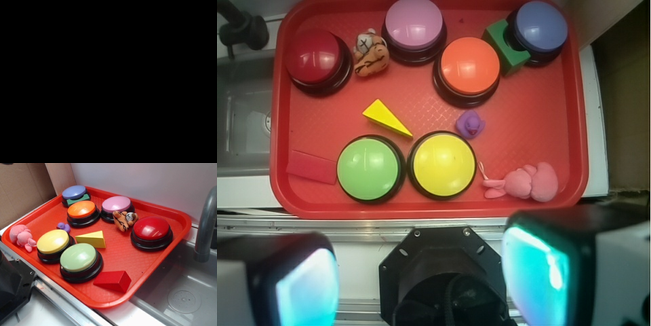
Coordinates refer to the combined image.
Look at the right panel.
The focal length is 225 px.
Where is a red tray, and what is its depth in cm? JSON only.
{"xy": [542, 109], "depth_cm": 29.7}
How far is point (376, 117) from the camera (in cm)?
26.0
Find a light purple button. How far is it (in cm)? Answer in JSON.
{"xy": [414, 22], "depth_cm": 26.4}
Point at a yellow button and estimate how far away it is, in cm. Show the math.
Pixel: (442, 164)
Endpoints: (426, 196), (457, 134)
Size in pixels = sqrt((457 - 426)^2 + (196 - 134)^2) = 69 px
True size ≈ 8.1 cm
Distance = focal length * true size / size in pixels = 225 * 8.1 / 69 = 26.4 cm
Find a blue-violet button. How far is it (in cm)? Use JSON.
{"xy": [537, 26], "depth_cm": 26.0}
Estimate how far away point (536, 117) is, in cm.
29.6
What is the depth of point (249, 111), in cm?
28.8
